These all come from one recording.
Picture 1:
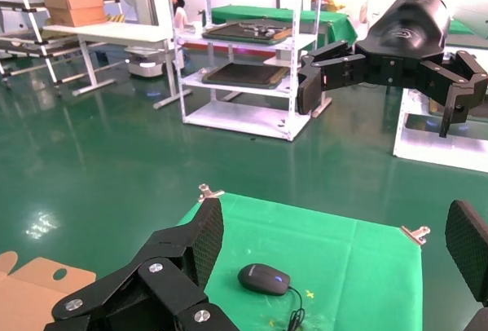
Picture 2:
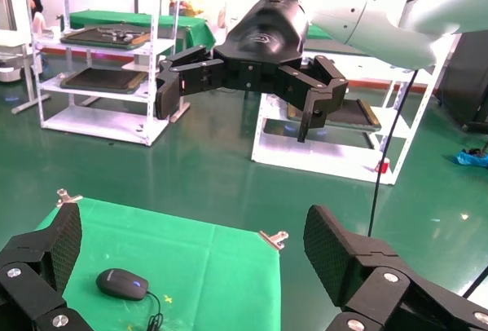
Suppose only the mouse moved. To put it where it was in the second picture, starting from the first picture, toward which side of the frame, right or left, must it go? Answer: left
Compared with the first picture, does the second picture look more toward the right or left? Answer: right
